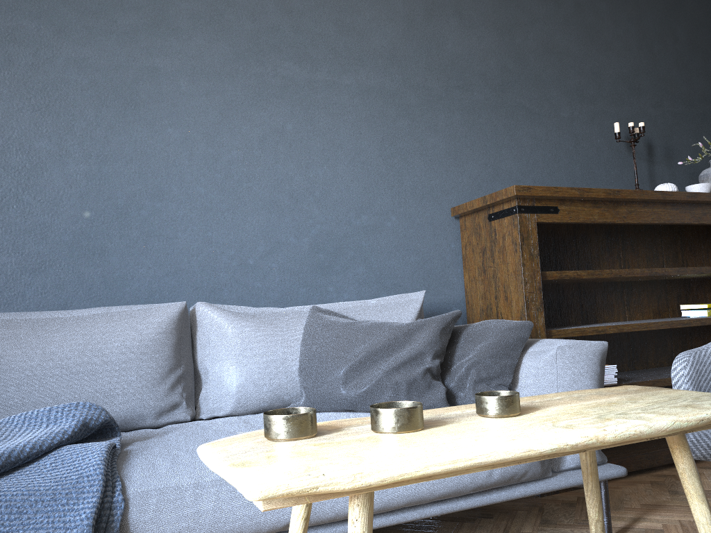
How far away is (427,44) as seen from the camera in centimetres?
279

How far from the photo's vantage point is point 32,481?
4.12ft

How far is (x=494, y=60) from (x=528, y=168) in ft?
1.76

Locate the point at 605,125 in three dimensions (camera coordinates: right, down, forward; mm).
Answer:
(1286, -779, 3172)

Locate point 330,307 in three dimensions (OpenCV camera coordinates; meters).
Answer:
(-0.09, 0.11, 2.19)

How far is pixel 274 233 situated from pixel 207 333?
0.58 m

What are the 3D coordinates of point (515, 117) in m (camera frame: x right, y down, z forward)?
(0.77, -0.76, 2.95)

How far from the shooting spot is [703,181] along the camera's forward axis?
312 cm

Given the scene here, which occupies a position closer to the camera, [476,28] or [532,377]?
[532,377]

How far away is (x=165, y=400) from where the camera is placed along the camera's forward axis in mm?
1857

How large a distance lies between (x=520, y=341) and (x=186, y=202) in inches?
51.0

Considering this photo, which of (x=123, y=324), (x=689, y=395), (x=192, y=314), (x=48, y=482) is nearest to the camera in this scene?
(x=689, y=395)

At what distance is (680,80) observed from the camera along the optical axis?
135 inches

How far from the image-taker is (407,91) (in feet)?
8.93

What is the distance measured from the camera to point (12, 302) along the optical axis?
2.04 metres

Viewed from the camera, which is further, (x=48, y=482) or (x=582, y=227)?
(x=582, y=227)

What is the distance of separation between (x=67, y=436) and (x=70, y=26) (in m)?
1.53

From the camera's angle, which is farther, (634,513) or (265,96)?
(265,96)

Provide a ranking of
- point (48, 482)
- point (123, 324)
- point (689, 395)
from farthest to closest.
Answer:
point (123, 324) → point (48, 482) → point (689, 395)

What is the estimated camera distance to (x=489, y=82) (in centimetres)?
290

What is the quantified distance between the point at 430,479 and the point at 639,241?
2.81 meters

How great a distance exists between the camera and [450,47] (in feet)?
9.30

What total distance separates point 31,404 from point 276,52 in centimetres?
160
